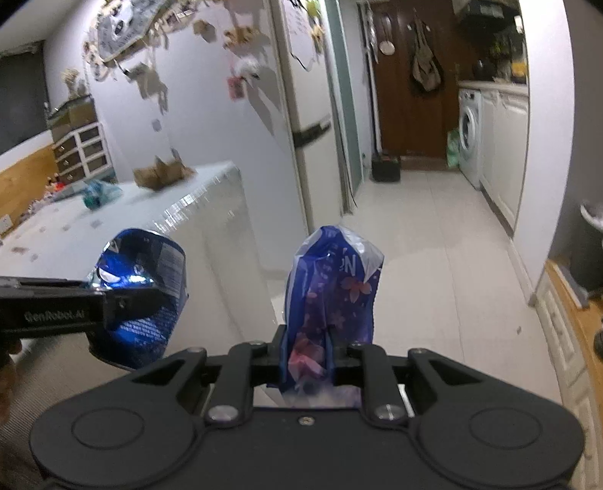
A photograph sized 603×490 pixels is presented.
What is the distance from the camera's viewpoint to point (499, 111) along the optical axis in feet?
4.324

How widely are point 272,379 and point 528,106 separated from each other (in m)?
1.550

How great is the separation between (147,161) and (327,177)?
96.5 centimetres

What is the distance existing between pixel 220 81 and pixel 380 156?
173.0 cm

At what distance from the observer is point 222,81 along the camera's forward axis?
0.973 meters

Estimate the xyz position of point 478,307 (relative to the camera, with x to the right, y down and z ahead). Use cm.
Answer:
(76.0, 25.9, 103.4)

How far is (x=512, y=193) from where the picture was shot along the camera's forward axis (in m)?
1.286

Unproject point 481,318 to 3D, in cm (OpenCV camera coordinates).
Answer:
(74.6, 29.5, 98.1)

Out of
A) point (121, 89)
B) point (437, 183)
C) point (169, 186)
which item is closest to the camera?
point (169, 186)

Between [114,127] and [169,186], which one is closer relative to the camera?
[169,186]

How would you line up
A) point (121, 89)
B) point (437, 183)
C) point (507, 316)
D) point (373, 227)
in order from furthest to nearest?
1. point (437, 183)
2. point (373, 227)
3. point (121, 89)
4. point (507, 316)

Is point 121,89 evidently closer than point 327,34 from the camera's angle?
Yes

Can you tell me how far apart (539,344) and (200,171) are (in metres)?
1.289

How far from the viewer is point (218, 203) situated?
486 mm

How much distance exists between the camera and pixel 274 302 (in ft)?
4.250

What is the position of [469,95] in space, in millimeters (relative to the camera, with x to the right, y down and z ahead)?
(1384, -1281, 1838)

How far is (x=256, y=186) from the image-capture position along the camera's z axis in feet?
3.930

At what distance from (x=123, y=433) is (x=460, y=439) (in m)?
0.068

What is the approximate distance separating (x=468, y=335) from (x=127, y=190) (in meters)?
1.226

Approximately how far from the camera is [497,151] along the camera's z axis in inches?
57.42

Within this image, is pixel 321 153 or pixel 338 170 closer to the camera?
pixel 321 153

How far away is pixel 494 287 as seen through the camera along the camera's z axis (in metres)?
1.105

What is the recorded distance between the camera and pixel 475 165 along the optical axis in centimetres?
198.4
